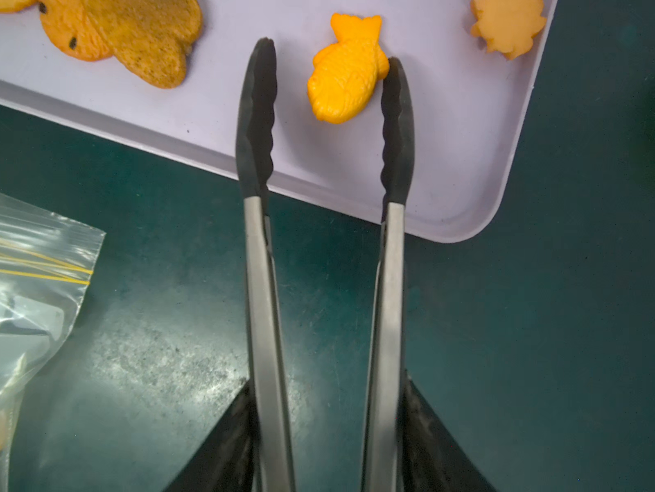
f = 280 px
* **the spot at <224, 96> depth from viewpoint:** 6.1 inches
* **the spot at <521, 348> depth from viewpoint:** 7.5 inches
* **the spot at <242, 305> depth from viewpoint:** 6.5 inches
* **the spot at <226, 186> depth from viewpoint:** 6.3 inches
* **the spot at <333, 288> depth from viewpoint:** 6.8 inches
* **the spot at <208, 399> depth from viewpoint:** 6.6 inches
